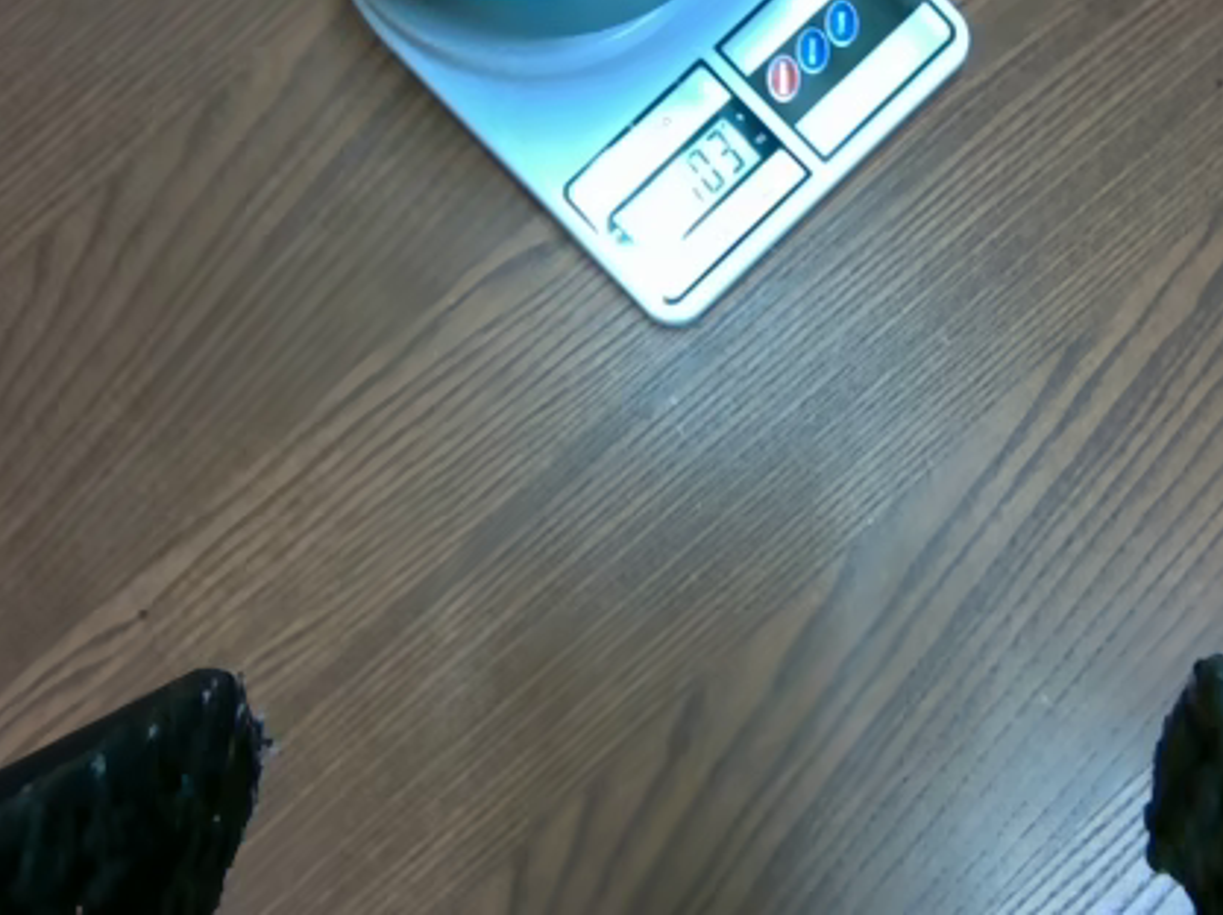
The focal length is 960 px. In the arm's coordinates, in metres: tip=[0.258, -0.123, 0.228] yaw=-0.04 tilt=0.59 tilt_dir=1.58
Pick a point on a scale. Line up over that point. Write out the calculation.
Scale: at (678, 124)
Where the gripper would land: (737, 581)
Error right in the picture ≈ -0.021 m
Error up in the picture ≈ 0.155 m
Picture right, in the arm's axes = (cos(yaw), sin(yaw)) = (cos(-0.04), sin(-0.04)) = (0.999, -0.040)
Picture up, in the arm's axes = (-sin(yaw), cos(yaw)) = (0.040, 0.999)
Move = error right * picture right + error up * picture up = -0.021 * (0.999, -0.040) + 0.155 * (0.040, 0.999) = (-0.015, 0.156) m
Target = tip + move = (0.258, -0.123) + (-0.015, 0.156) = (0.243, 0.033) m
Length of the move = sqrt((-0.015)^2 + 0.156^2) = 0.157 m
Already lined up (within 0.02 m)? 0.157 >= 0.02, so no
